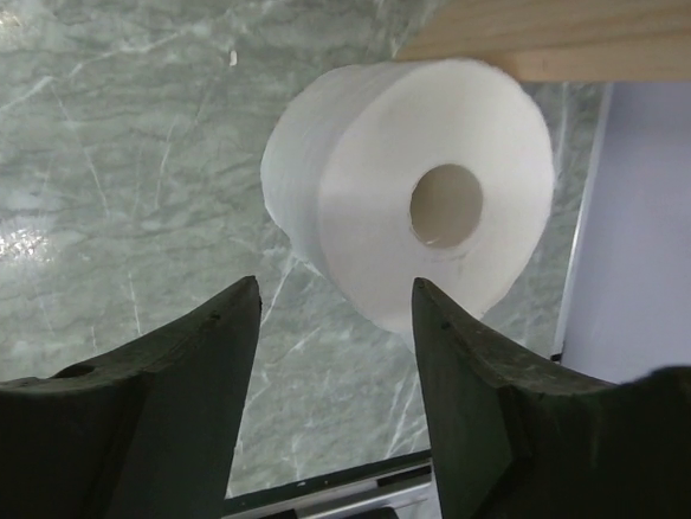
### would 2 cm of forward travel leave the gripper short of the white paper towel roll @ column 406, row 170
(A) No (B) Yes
B

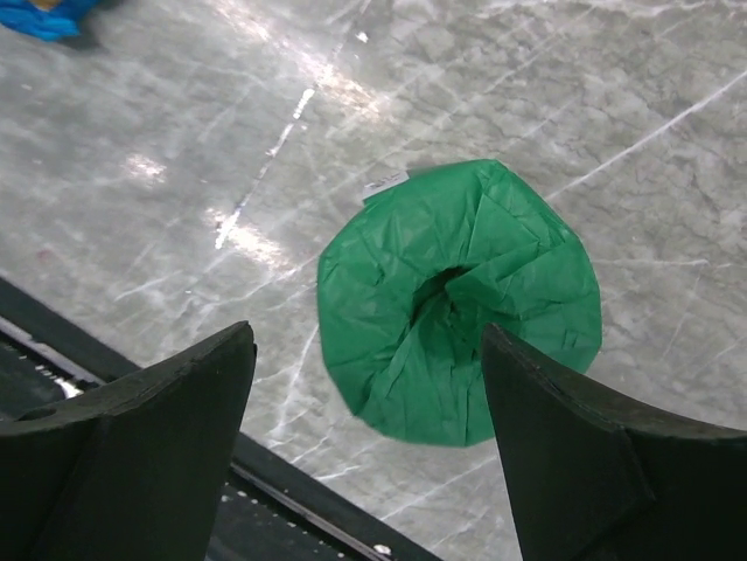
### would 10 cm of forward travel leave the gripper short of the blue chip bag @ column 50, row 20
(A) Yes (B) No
A

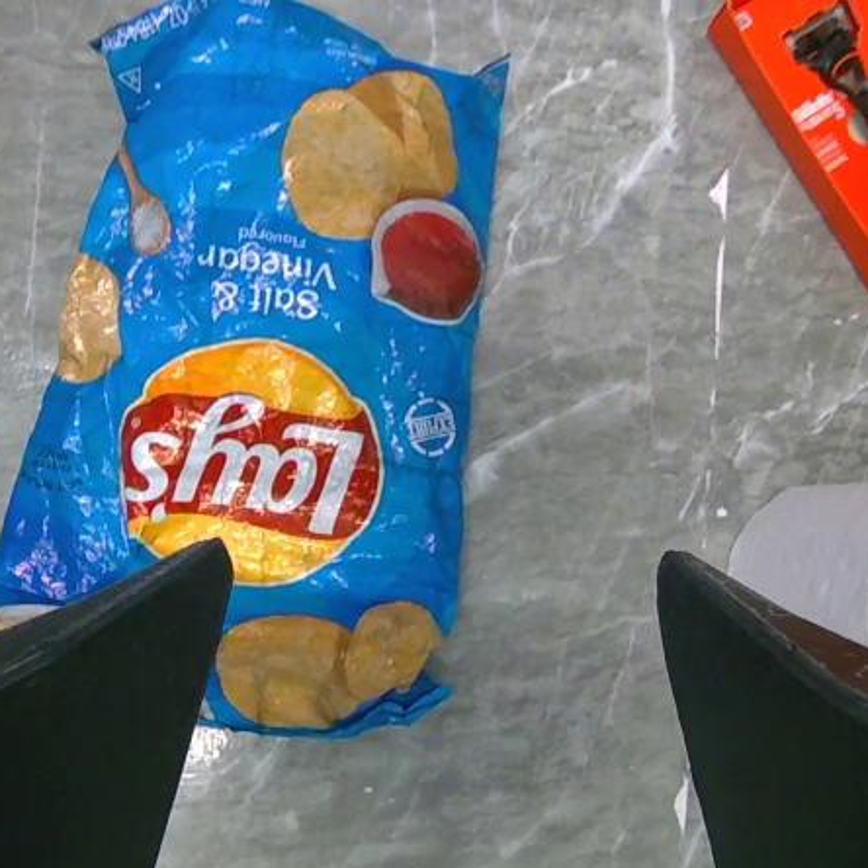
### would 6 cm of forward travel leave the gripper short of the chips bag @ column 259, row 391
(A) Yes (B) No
A

